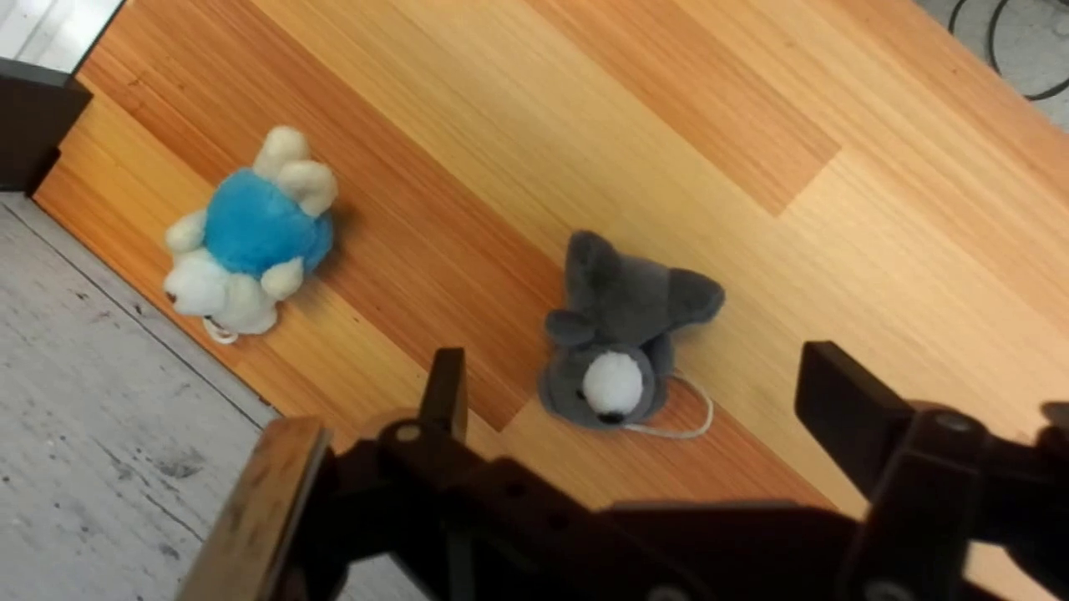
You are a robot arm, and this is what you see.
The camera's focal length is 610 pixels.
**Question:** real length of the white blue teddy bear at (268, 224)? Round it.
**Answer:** About 7 centimeters.

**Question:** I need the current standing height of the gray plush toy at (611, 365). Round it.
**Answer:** It stands 4 centimeters high.

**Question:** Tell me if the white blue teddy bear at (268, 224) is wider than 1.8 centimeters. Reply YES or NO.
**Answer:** YES

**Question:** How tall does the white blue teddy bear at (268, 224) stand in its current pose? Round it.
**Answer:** I'd say 4 centimeters.

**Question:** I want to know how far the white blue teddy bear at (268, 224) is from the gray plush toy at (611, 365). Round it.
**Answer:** Best guess: 12 centimeters.

